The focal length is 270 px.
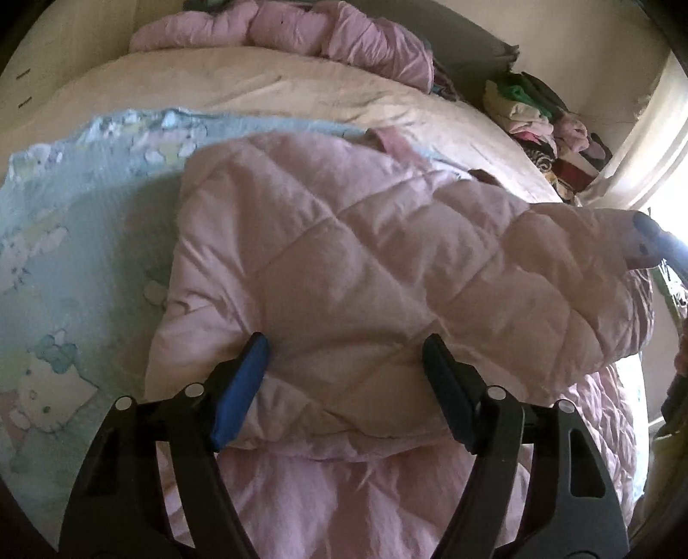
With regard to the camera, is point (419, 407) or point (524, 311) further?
point (524, 311)

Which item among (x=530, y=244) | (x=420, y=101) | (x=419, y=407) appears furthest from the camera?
(x=420, y=101)

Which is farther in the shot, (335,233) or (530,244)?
(530,244)

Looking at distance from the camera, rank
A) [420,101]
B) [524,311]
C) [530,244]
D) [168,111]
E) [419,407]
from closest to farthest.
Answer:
[419,407] → [524,311] → [530,244] → [168,111] → [420,101]

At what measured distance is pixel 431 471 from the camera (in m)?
0.10

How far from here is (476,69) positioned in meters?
1.18

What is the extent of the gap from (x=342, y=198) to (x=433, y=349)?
0.281 feet

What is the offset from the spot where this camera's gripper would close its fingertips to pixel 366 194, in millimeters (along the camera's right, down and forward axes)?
(12, -78, 8)

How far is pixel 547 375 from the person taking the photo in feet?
0.33

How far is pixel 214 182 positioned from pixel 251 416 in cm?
11.7

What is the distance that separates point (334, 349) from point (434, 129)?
621 millimetres

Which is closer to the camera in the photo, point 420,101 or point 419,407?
point 419,407

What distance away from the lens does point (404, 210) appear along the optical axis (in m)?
0.14

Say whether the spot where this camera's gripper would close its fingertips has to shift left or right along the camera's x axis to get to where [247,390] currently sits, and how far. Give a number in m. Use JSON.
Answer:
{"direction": "left", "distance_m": 0.032}

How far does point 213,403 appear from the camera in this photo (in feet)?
0.21

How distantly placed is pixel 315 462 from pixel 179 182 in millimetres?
228

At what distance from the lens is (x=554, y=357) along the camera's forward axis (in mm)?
106

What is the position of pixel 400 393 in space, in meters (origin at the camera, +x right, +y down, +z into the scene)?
(0.022, 0.045, 0.092)

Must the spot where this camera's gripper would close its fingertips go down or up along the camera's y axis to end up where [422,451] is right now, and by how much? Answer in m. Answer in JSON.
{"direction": "down", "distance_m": 0.055}

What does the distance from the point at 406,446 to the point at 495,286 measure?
0.301 ft

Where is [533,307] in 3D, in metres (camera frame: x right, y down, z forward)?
(0.107, 0.018, 0.121)

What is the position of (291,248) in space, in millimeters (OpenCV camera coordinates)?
(-23, -12, 114)

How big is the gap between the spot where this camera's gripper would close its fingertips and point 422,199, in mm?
96

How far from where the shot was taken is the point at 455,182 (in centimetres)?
17.9

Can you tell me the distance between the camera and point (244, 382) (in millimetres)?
77

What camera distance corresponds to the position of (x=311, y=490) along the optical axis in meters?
0.08

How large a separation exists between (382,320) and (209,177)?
0.396 feet
